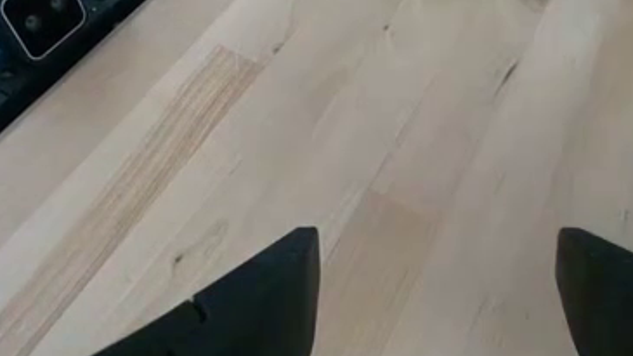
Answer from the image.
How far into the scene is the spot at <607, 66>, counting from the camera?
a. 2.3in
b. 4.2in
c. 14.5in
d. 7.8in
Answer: c
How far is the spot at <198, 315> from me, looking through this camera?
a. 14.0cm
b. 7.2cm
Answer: b
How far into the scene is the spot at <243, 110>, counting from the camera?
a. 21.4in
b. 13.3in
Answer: b
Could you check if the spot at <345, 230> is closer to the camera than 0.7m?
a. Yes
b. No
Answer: a
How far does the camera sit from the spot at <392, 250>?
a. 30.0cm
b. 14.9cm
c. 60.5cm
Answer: a
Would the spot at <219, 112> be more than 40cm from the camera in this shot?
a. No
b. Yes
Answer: a
